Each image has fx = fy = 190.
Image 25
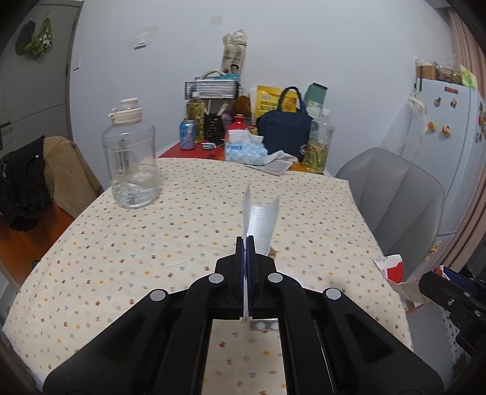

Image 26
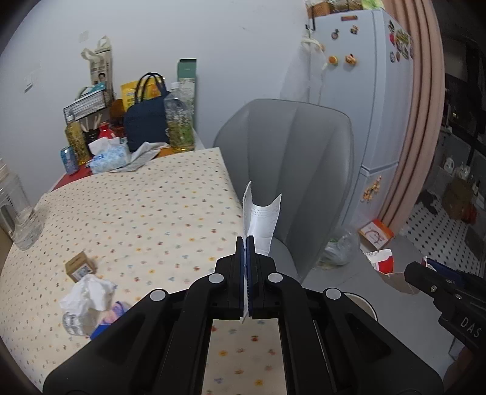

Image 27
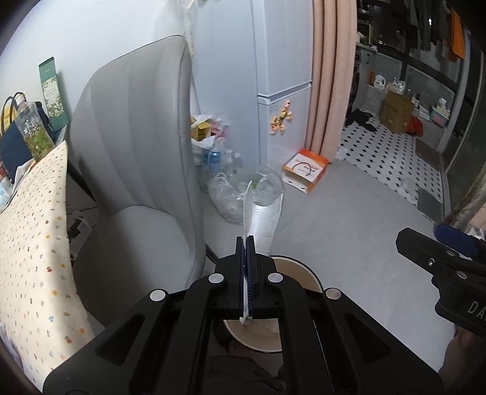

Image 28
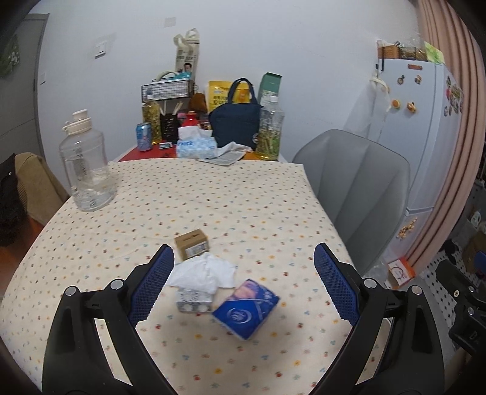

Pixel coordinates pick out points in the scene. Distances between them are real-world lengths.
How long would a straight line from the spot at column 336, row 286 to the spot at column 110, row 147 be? 131 centimeters
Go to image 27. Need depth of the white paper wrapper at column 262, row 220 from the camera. 13 centimeters
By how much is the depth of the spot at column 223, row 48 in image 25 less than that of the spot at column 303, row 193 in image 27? 34 centimeters
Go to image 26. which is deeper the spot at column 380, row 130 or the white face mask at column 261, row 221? The spot at column 380, row 130
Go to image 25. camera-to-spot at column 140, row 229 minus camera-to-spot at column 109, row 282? 11 centimeters
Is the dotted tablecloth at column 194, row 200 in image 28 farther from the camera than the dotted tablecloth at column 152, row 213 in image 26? Yes
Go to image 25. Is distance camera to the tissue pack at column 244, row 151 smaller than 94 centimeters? Yes
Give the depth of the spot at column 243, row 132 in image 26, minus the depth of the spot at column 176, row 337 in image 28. 45 centimeters
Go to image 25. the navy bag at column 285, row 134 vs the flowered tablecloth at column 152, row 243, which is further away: The navy bag
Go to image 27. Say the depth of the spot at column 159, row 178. 42 centimeters
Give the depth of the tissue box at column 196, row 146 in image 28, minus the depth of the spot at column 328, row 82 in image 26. -24 centimeters
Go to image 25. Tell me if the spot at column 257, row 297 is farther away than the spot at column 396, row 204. No
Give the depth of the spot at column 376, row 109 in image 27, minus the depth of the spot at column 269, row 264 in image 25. 180 centimeters
